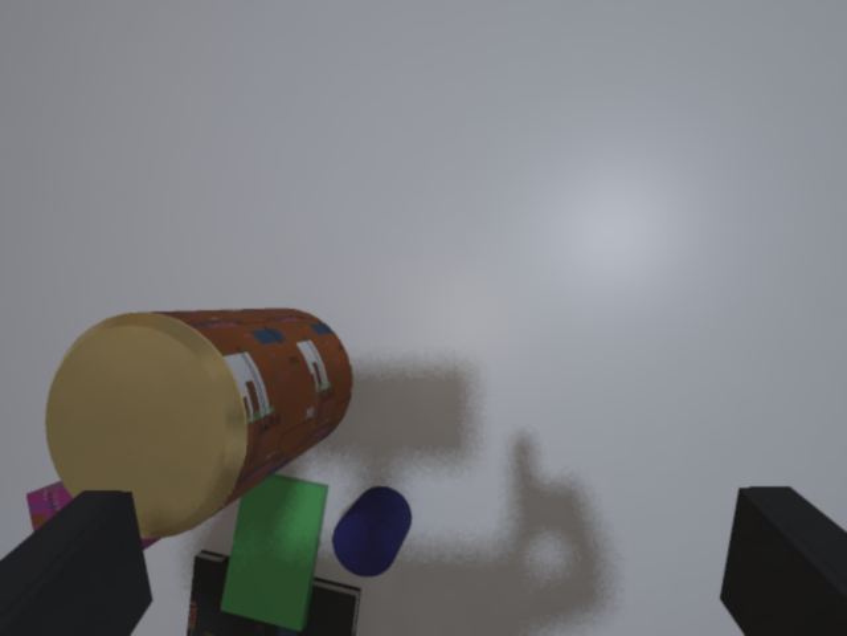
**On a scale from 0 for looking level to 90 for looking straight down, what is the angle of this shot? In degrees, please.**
Around 79°.

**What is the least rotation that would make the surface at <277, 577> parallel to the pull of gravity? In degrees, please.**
Around 82°.

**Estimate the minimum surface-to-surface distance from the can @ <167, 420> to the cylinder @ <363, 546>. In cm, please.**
Around 3 centimeters.

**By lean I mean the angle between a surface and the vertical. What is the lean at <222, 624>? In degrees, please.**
Around 90°.

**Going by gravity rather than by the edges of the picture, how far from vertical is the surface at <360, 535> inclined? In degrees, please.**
Around 90°.

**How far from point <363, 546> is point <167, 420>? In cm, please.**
Around 11 centimeters.

